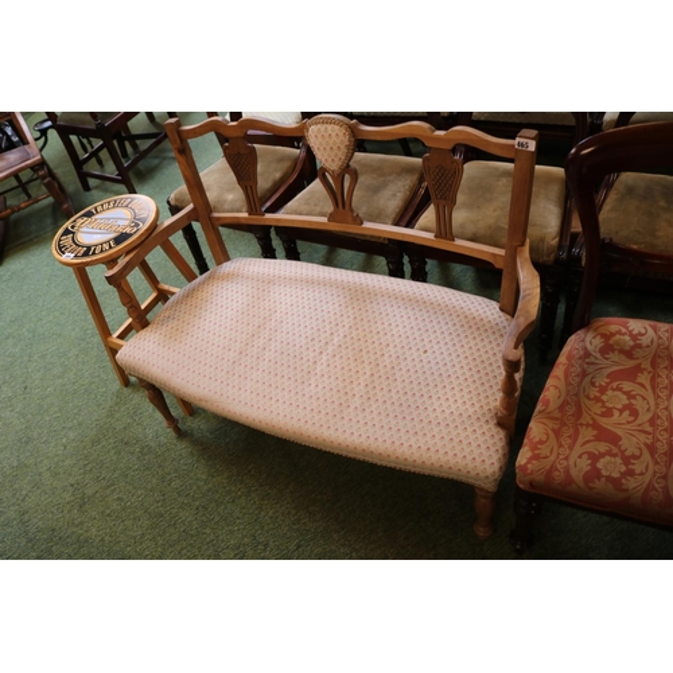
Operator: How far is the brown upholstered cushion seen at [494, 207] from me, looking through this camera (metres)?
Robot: Roughly 2.42 meters.
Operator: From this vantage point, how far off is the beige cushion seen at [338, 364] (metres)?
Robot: Somewhere near 2.11 meters.
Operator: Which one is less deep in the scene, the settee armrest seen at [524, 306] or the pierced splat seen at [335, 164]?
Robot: The settee armrest.
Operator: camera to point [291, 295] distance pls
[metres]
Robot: It's 2.34 meters away.
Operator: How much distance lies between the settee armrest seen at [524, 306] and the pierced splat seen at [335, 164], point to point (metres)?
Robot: It comes to 0.71 meters.
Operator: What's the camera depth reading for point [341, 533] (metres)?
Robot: Somewhere near 2.26 meters.
